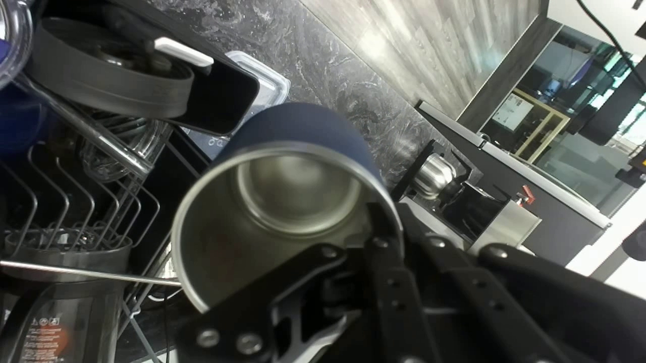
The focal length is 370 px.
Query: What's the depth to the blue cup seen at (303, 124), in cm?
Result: 15.2
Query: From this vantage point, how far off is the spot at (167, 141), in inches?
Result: 15.3
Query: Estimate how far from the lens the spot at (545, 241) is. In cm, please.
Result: 305.4
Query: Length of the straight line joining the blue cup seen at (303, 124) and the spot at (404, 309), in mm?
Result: 89
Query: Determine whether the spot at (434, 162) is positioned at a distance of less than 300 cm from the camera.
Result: Yes.
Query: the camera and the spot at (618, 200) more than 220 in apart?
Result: No.
